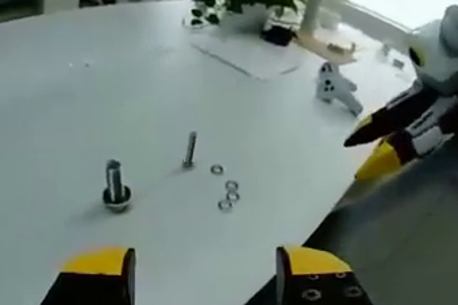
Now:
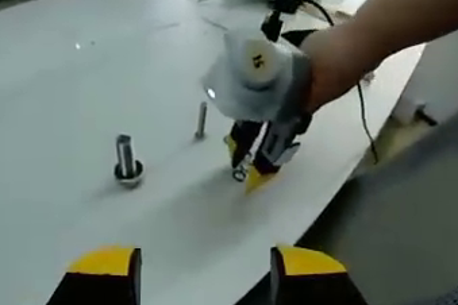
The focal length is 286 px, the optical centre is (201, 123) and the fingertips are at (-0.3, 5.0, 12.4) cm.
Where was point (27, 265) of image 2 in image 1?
[13, 278]
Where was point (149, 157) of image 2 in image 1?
[137, 183]
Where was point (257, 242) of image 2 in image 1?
[243, 266]
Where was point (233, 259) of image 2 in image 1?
[220, 282]
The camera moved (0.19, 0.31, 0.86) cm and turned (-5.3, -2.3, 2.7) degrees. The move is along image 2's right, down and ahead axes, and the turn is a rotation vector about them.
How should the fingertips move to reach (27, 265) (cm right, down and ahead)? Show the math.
Match in image 1: (13, 278)
Lens distortion: too large to triangulate
Depth ≈ 23.5 cm
Right of the camera ≈ -18.5 cm
Down from the camera ≈ 15.1 cm
Offset = (right, down, depth) − fingertips = (-18.5, 15.1, 23.5) − (-0.3, 5.0, 12.4) = (-18.2, 10.1, 11.1) cm
Would the fingertips close on that exact spot? no
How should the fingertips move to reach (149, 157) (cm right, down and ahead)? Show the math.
Match in image 1: (137, 183)
Lens distortion: small
Corrected for the turn = (137, 183) rotated by (5.3, 2.3, -2.7) degrees = (152, 158)
Shift in x = 152 − 149 = 3 px, too small to triangulate
Depth ≈ 37.5 cm
Right of the camera = (x − centre x) × depth / focal length = (149 − 201) × 37.5 / 286 = -6.8 cm
Down from the camera = (y − centre y) × depth / focal length = (157 − 123) × 37.5 / 286 = 4.5 cm
Offset = (right, down, depth) − fingertips = (-6.8, 4.5, 37.5) − (-0.3, 5.0, 12.4) = (-6.5, -0.5, 25.1) cm
Would the fingertips close on that exact spot? no
